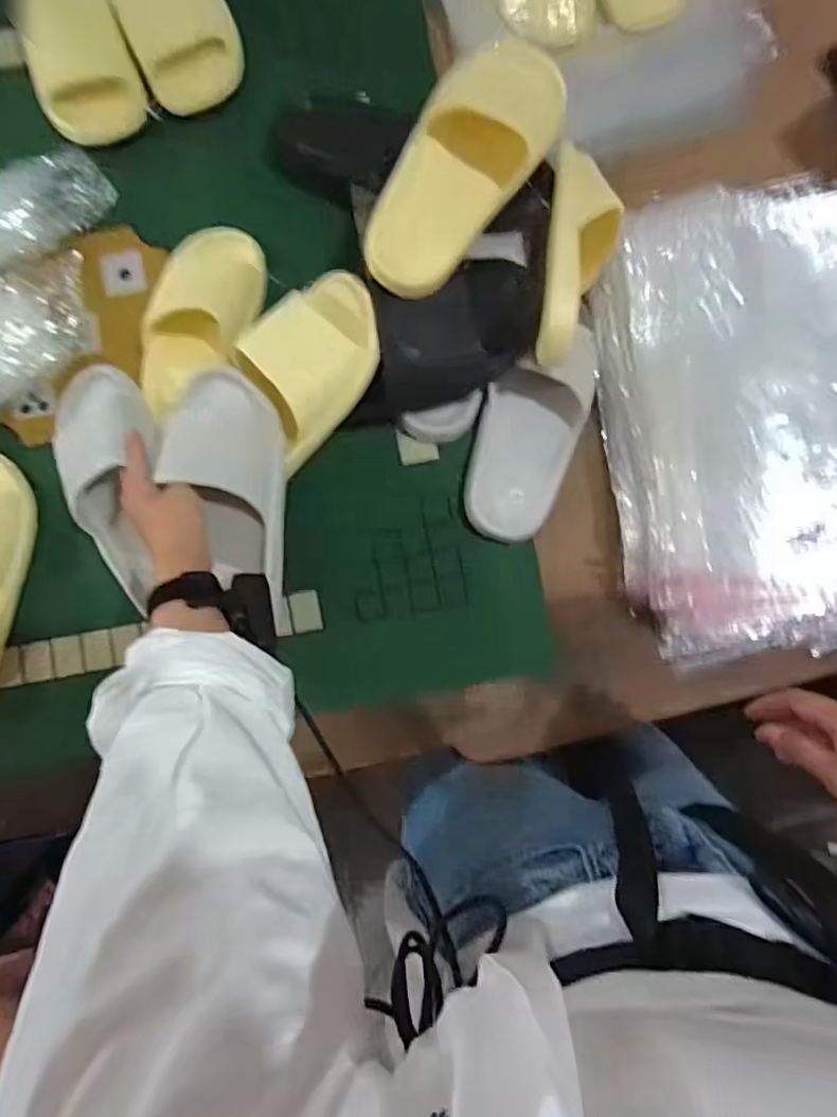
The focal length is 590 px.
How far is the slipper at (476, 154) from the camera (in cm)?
51.3
